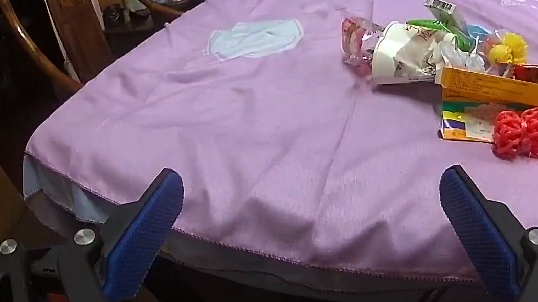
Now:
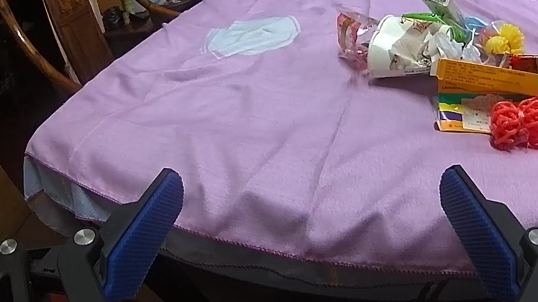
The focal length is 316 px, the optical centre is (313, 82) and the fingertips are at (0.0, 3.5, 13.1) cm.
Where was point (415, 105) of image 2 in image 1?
[419, 112]
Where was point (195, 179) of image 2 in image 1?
[199, 183]
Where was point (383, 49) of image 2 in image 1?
[388, 56]
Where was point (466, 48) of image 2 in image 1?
[470, 56]
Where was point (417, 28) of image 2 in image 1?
[422, 36]
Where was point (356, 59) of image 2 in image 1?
[360, 64]
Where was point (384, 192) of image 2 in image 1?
[389, 200]
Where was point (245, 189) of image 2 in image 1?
[250, 195]
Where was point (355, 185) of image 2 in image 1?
[359, 192]
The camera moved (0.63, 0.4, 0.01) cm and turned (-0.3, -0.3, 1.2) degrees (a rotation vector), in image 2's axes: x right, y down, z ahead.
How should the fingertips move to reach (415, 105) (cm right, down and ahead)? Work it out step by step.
In image 1: (419, 112)
Lens distortion: small
Corrected for the turn = (419, 112) rotated by (0.3, 0.3, -1.2) degrees = (421, 108)
Parallax in x = 421 - 415 = 6 px, too small to triangulate
Depth by eye: about 29.8 cm
Right of the camera: about 10.0 cm
Down from the camera: about 2.2 cm
Offset = (right, down, depth) - fingertips = (10.0, 2.2, 29.8) - (0.0, 3.5, 13.1) = (10.0, -1.3, 16.7) cm
Between the fingers? no
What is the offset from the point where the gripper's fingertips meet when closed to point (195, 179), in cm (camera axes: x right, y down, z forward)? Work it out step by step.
In image 1: (199, 183)
Lens distortion: too large to triangulate
Depth by eye: about 22.0 cm
Right of the camera: about -9.0 cm
Down from the camera: about 7.4 cm
Offset = (right, down, depth) - fingertips = (-9.0, 7.4, 22.0) - (0.0, 3.5, 13.1) = (-9.0, 3.9, 8.9) cm
Between the fingers? no
